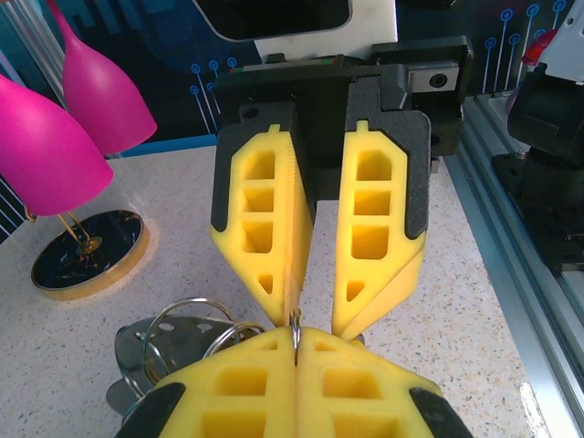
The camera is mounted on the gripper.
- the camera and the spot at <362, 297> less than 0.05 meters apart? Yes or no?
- no
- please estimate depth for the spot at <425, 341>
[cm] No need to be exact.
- I'd estimate 31 centimeters.
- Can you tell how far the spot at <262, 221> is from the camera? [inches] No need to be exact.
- Looks like 4 inches.
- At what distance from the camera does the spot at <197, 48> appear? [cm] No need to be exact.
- 64 centimeters or so.
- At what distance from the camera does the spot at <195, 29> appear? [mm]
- It's roughly 623 millimeters from the lens.
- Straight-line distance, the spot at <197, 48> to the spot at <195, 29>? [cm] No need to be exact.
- That's roughly 3 centimeters.
